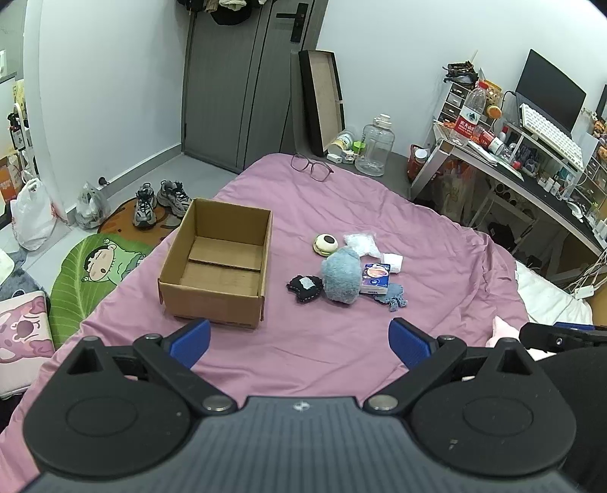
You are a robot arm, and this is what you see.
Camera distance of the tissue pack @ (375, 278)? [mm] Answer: 534 millimeters
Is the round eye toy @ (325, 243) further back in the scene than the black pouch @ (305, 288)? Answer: Yes
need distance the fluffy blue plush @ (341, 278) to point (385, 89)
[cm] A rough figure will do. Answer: 105 centimeters
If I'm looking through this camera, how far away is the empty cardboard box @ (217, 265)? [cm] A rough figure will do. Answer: 53 centimeters
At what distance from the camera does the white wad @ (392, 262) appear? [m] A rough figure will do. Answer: 0.58 meters
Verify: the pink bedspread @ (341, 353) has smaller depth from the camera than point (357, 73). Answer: Yes
